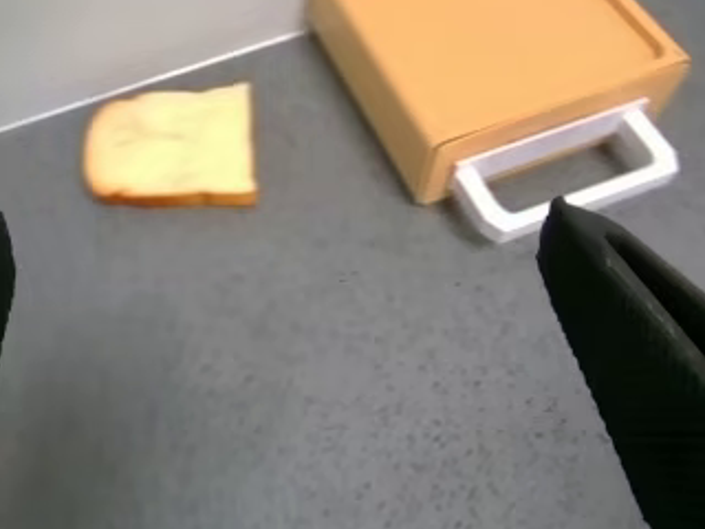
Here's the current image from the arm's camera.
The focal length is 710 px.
(1) In three-dimensional space, how far apart are the spot at pixel x=208, y=263 and the case near x=492, y=31? Use cm.
Solution: About 26.6 centimeters.
(2) What's the distance to the spot at pixel x=666, y=241 from the camera position? Use cm.
Solution: About 55.2 centimeters.
(3) How far from the camera would you say the case near x=492, y=31 is? Use cm.
Solution: About 54.1 centimeters.
(4) Tell me how far into the scene the spot at pixel x=642, y=150 sits, measured from the camera. Use cm.
Solution: About 54.3 centimeters.
(5) How far off is the spot at pixel x=677, y=210 from whoever took this picture? Use cm.
Solution: About 56.6 centimeters.
(6) Let me know the depth of the spot at pixel x=208, y=263. Use cm.
Solution: About 51.5 centimeters.
(7) Any idea how far the spot at pixel x=666, y=241 is from the spot at pixel x=642, y=150? Use cm.
Solution: About 6.7 centimeters.
